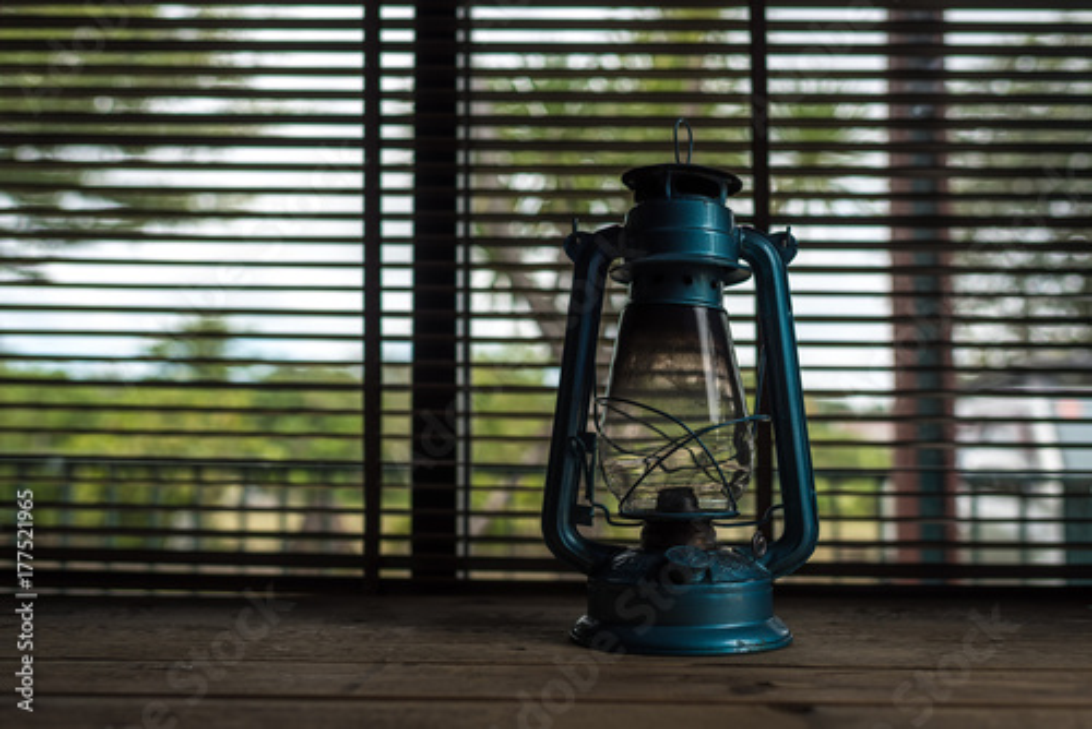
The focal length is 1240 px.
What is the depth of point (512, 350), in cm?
73.0
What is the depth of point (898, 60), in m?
0.742
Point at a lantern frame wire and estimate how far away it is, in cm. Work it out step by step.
Location: (665, 455)
Opposite edges: (586, 472), (765, 420)
Size in the image = sqrt((765 - 586)^2 + (472 - 420)^2) = 186 px
Real size ≈ 9.1 cm
Depth = focal length * real size / size in the image = 1240 * 9.1 / 186 = 60.7 cm
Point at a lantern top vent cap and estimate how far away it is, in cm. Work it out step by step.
Location: (680, 182)
Opposite edges: (623, 182), (741, 184)
Size in the image = sqrt((741 - 623)^2 + (184 - 182)^2) = 118 px
Real size ≈ 5.6 cm
Depth = focal length * real size / size in the image = 1240 * 5.6 / 118 = 58.8 cm
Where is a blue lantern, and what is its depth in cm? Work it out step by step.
Location: (678, 424)
Opposite edges: (678, 127), (678, 651)
Size in the image = 651 - 127 = 524 px
Real size ≈ 24.9 cm
Depth = focal length * real size / size in the image = 1240 * 24.9 / 524 = 58.9 cm
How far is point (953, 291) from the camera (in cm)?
72.0
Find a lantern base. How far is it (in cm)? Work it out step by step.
Location: (680, 612)
Opposite edges: (577, 620), (785, 625)
Size in the image = sqrt((785 - 577)^2 + (625 - 620)^2) = 208 px
Real size ≈ 9.4 cm
Depth = focal length * real size / size in the image = 1240 * 9.4 / 208 = 56.0 cm
